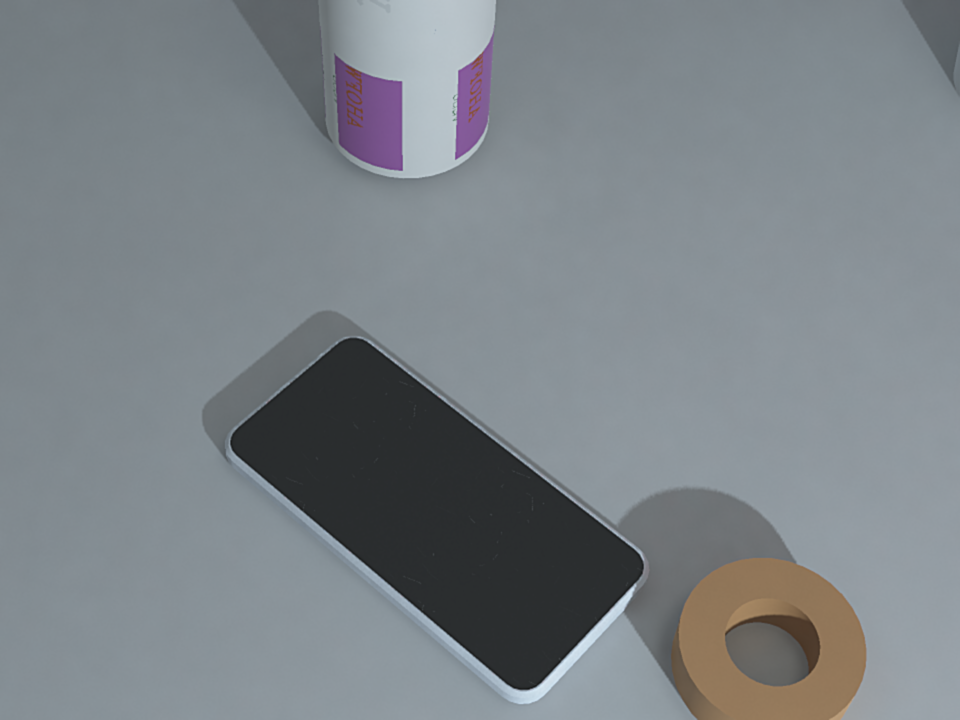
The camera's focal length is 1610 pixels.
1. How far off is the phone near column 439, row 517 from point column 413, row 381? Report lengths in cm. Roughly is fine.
about 6 centimeters
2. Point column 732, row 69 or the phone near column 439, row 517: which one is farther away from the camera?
point column 732, row 69
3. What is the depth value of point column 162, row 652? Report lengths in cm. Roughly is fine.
about 55 centimeters
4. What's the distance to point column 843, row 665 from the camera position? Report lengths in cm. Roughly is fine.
about 53 centimeters
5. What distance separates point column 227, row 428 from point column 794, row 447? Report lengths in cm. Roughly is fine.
about 21 centimeters
